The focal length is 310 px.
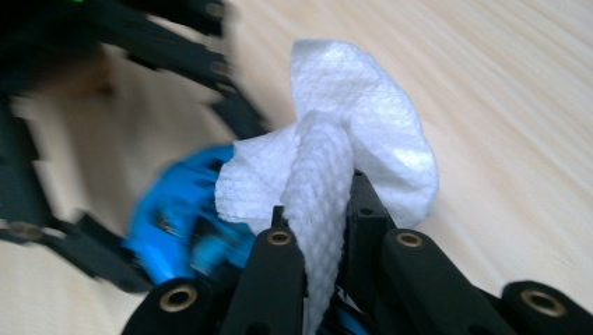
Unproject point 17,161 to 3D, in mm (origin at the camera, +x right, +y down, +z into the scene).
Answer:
(-88, -2, 95)

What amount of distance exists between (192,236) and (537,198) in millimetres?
153

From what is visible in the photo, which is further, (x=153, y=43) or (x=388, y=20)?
(x=388, y=20)

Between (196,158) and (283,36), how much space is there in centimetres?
10.5

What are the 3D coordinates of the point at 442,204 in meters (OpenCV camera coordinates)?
(0.068, 0.017, 0.140)

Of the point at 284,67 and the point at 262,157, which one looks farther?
the point at 284,67

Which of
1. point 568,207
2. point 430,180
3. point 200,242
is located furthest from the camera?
point 568,207

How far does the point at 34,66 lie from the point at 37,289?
0.10 m

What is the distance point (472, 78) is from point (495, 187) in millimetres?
67

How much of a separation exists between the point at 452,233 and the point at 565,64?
127 millimetres

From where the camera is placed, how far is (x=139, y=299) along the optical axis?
129mm

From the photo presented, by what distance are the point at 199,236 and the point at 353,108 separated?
0.07 m

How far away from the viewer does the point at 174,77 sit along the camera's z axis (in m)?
0.18

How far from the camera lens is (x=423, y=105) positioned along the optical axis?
0.17 metres

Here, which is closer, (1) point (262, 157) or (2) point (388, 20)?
(1) point (262, 157)

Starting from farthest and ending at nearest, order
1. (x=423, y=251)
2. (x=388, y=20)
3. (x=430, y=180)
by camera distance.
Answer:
(x=388, y=20) → (x=430, y=180) → (x=423, y=251)

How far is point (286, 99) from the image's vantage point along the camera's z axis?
6.77 inches

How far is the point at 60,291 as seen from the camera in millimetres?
132

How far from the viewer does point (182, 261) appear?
0.369 feet

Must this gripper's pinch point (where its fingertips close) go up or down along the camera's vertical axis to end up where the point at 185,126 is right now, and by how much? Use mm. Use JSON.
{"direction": "up", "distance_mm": 29}

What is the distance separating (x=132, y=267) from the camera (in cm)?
11.0

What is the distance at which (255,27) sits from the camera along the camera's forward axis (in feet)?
0.66

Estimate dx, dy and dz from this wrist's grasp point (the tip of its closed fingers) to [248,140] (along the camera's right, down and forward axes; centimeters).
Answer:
(-2.9, -1.8, 1.6)

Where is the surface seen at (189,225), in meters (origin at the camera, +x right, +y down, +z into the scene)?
(-0.042, 0.023, 0.119)

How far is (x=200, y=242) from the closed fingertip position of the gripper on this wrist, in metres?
0.05

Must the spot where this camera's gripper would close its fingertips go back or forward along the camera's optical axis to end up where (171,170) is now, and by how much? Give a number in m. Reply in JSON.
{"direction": "forward", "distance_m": 0.023}

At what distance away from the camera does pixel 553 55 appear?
175 millimetres
